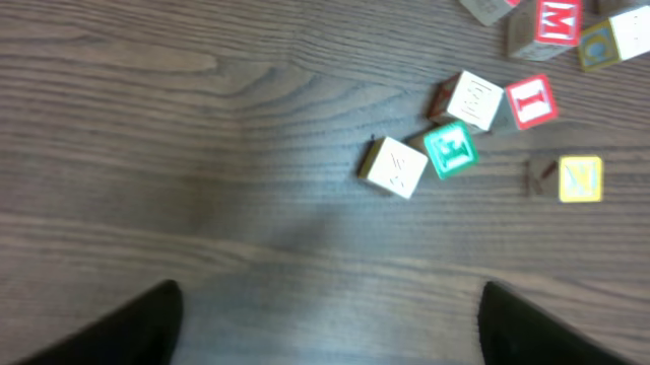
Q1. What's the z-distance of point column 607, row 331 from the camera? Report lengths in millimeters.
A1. 257

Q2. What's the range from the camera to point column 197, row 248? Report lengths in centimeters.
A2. 22.4

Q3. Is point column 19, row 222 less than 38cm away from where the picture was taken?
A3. Yes

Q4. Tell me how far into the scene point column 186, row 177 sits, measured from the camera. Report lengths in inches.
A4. 8.7

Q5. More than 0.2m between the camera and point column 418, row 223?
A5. Yes

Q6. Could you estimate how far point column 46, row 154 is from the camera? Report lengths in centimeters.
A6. 21.2

